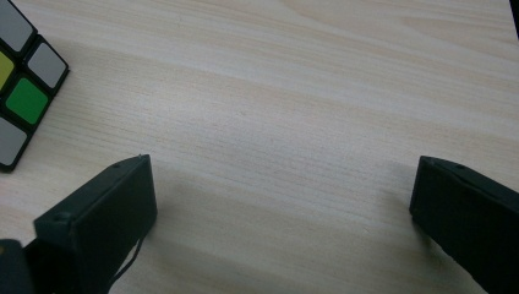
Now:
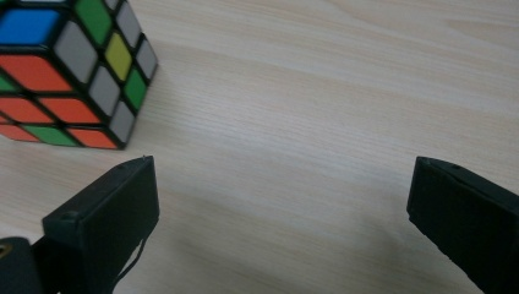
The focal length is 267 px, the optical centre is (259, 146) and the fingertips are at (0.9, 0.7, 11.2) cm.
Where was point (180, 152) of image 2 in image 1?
[77, 175]
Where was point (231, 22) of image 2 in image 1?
[162, 21]
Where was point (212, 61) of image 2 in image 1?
[132, 66]
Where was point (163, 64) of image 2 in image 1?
[76, 70]
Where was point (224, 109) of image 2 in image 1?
[137, 123]
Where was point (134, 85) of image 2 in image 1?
[24, 96]
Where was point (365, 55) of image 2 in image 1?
[307, 58]
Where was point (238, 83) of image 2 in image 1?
[157, 92]
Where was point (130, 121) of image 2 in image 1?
[23, 139]
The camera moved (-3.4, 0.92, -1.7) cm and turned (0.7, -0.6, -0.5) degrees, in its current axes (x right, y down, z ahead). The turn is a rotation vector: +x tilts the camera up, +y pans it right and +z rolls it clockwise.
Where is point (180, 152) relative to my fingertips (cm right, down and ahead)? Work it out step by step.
In image 1: (77, 175)
Lens distortion: small
With the camera's turn undone = (77, 175) rotated by (-0.7, 0.6, 0.5) degrees = (81, 177)
Shift in x = 81 - 180 = -99 px
Pixels from centre = 81 - 259 = -178 px
Depth = (focal length * move right - pixels from centre * move ahead) / shift = (267 * (-3.4) - (-178) * (-1.7)) / (-99) = (-907.8 - 302.6) / (-99) = -1210.4 / (-99) = 12.2 cm
Right of the camera = (x - centre x) * depth / focal length = (180 - 259) * 12.2 / 267 = -3.6 cm
Down from the camera = (y - centre y) * depth / focal length = (152 - 146) * 12.2 / 267 = 0.3 cm
Offset = (right, down, depth) - fingertips = (-3.6, 0.3, 12.2) - (0.9, 0.7, 11.2) = (-4.5, -0.4, 1.0) cm
Would the fingertips close on that exact spot? maybe
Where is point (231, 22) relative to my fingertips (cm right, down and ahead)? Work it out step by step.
In image 1: (162, 21)
Lens distortion: small
With the camera's turn undone = (162, 21) rotated by (-0.7, 0.6, 0.5) degrees = (167, 25)
Shift in x = 167 - 231 = -64 px
Pixels from centre = 167 - 259 = -92 px
Depth = (focal length * move right - pixels from centre * move ahead) / shift = (267 * (-3.4) - (-92) * (-1.7)) / (-64) = (-907.8 - 156.4) / (-64) = -1064.2 / (-64) = 16.6 cm
Right of the camera = (x - centre x) * depth / focal length = (231 - 259) * 16.6 / 267 = -1.7 cm
Down from the camera = (y - centre y) * depth / focal length = (22 - 146) * 16.6 / 267 = -7.7 cm
Offset = (right, down, depth) - fingertips = (-1.7, -7.7, 16.6) - (0.9, 0.7, 11.2) = (-2.6, -8.4, 5.4) cm
Would the fingertips close on that exact spot? no
